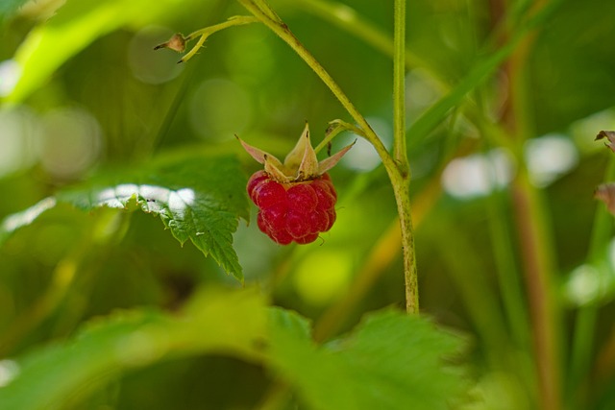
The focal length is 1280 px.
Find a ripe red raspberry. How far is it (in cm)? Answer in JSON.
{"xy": [294, 193], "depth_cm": 20.6}
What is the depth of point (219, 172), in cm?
23.1
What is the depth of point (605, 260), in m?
0.272
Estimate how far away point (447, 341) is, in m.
0.182
